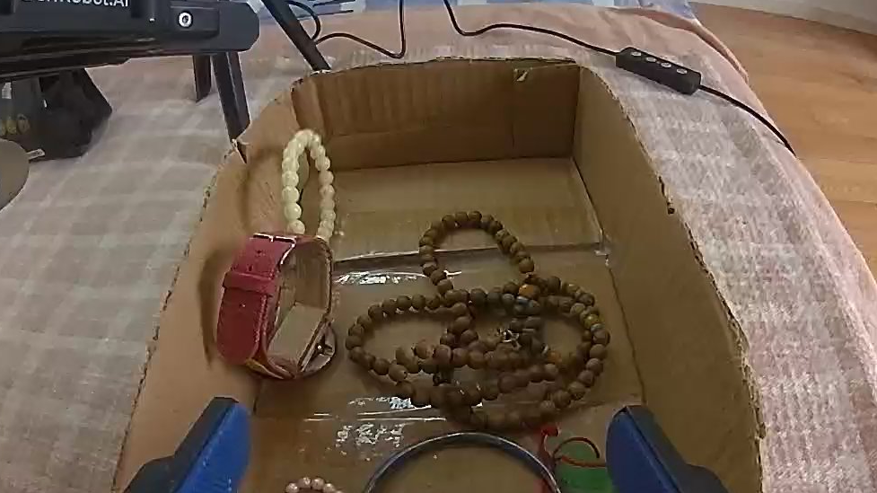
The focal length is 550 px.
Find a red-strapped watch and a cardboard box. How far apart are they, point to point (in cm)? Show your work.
Red-strapped watch: at (276, 311), depth ≈ 19.6 cm
Cardboard box: at (535, 145), depth ≈ 30.5 cm
Offset across the image ≈ 14.3 cm
Depth offset = 30.5 − 19.6 = 10.9 cm
Total distance = √(offset across the image² + depth offset²) = √(14.3² + 10.9²) = 18.0 cm
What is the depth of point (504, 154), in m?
0.310
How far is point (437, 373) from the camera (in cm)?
21.1
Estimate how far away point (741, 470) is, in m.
0.122
